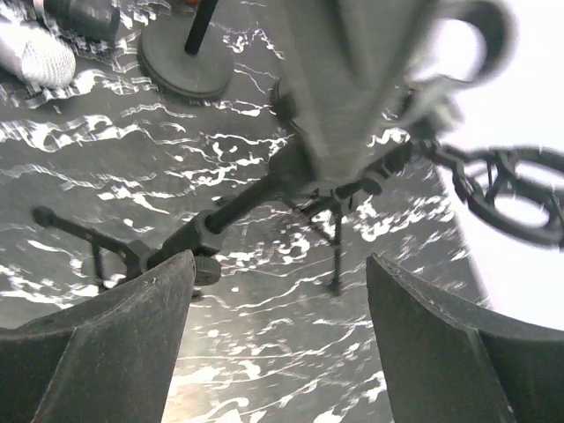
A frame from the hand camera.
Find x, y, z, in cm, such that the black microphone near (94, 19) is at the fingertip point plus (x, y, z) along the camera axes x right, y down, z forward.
-19.0, -21.9, 20.0
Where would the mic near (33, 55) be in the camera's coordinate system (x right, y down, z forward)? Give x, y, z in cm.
-22.0, -14.2, 30.2
